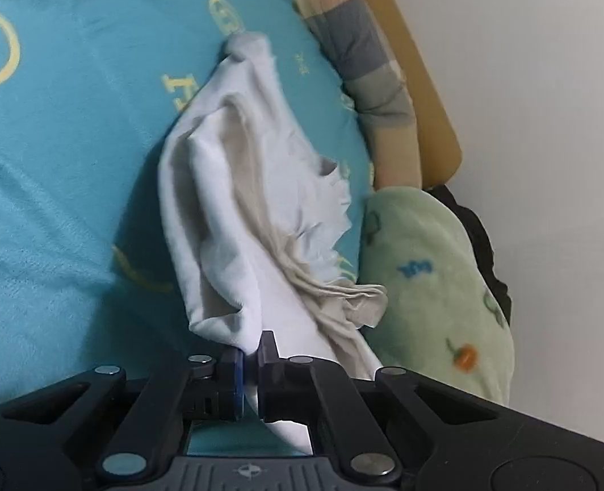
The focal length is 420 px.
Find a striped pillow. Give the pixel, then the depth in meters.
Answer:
(360,42), 0.814 meters

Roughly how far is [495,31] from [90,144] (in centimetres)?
127.6

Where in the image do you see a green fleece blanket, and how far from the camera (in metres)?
(433, 274), 0.617 metres

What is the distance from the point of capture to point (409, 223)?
667mm

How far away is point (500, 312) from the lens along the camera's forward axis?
63.5 centimetres

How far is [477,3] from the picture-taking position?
3.476 ft

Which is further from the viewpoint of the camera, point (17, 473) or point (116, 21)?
point (116, 21)

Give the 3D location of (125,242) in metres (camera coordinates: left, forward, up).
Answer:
(0.111, 0.252, 0.001)

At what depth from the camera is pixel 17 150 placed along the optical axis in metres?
0.19

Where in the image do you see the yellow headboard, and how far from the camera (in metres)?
[406,31], 1.095 metres

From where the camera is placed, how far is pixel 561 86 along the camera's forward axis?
113.2cm

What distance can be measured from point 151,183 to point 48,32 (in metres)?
0.14

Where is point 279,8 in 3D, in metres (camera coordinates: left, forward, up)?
(0.030, 0.649, 0.406)

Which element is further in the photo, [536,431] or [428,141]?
[428,141]

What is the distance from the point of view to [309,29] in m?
0.78

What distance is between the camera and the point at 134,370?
0.755ft

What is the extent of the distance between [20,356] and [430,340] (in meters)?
0.51

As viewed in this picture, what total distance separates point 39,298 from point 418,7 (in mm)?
1281

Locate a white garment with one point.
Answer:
(240, 196)

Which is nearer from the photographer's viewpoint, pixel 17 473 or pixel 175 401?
pixel 17 473

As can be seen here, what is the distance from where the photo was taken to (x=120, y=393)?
0.09 meters
